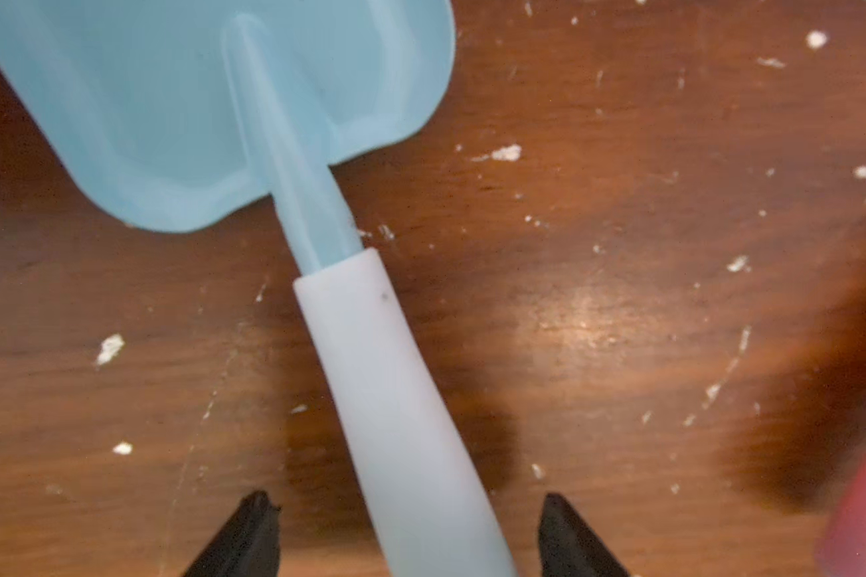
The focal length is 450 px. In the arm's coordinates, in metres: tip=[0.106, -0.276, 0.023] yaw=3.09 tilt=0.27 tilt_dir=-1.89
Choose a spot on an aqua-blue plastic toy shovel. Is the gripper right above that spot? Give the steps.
Aqua-blue plastic toy shovel: pixel (177, 23)
Spot straight below the gripper: (397, 462)
Error right in the picture ≈ -0.042 m
Error up in the picture ≈ 0.090 m
Picture right, in the arm's axes = (cos(yaw), sin(yaw)) = (cos(3.09), sin(3.09)) = (-0.999, 0.052)
Picture up, in the arm's axes = (-sin(yaw), cos(yaw)) = (-0.052, -0.999)
Move = error right × picture right + error up × picture up = -0.042 × (-0.999, 0.052) + 0.090 × (-0.052, -0.999) = (0.037, -0.092) m
New position = tip + move = (0.106, -0.276) + (0.037, -0.092) = (0.143, -0.368) m
Length of the move = √(0.037² + (-0.092)²) = 0.099 m
Lined up (within 0.02 m)? 0.099 ≥ 0.02, so no
